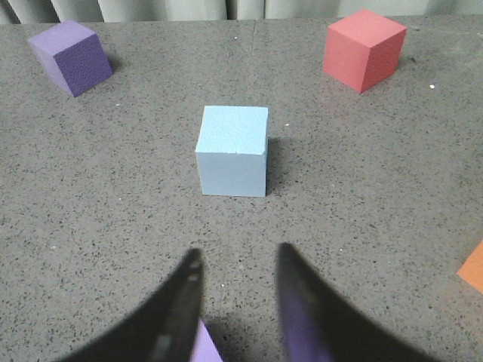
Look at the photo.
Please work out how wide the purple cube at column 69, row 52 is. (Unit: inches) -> approximately 3.0in
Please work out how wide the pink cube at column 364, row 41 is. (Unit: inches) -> approximately 3.5in
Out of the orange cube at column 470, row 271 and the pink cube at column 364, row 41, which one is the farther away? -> the pink cube
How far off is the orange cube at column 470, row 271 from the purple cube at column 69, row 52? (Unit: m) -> approximately 0.449m
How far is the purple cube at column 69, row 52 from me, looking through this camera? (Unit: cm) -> approximately 43.1cm
